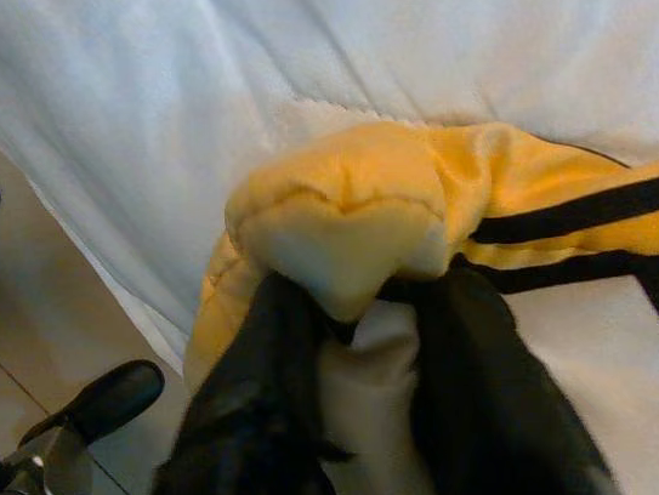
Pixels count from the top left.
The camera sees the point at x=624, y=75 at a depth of 9 centimetres.
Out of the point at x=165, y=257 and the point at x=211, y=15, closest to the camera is the point at x=211, y=15.
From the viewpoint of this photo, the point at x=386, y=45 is 9 centimetres away.
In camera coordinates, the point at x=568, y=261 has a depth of 10 centimetres.
